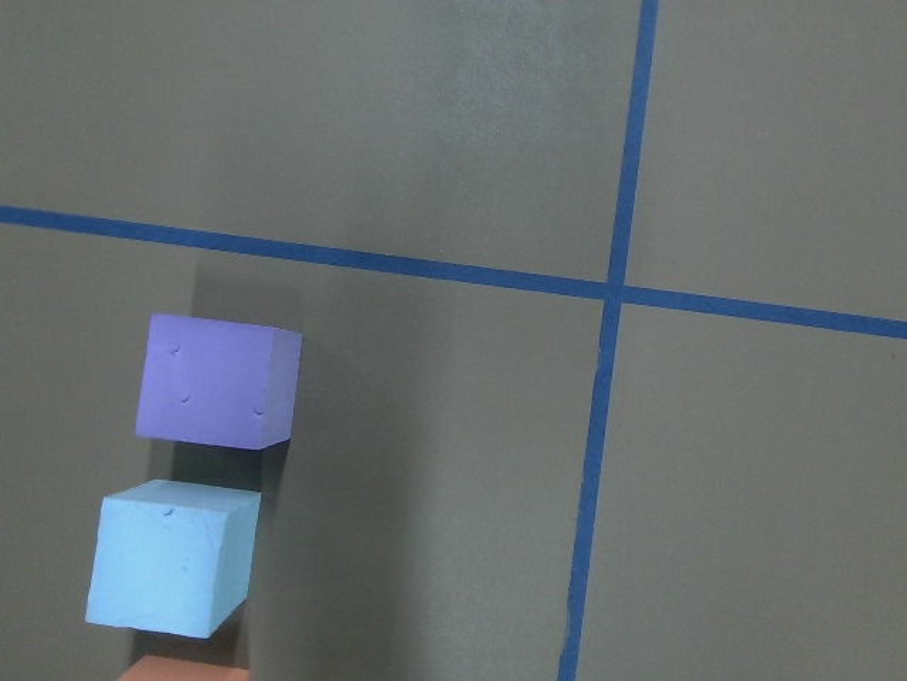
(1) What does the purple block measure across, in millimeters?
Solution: 79
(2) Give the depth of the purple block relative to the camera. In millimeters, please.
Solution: 317
